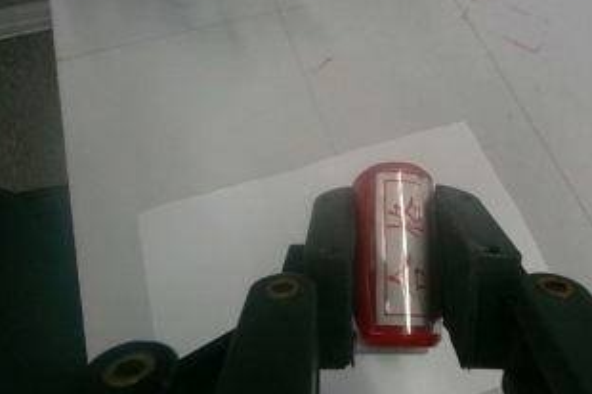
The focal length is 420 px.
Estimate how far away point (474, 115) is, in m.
0.191
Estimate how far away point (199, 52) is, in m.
0.196
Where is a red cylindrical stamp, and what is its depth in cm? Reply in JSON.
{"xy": [394, 306], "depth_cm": 8.7}
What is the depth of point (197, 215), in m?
0.163
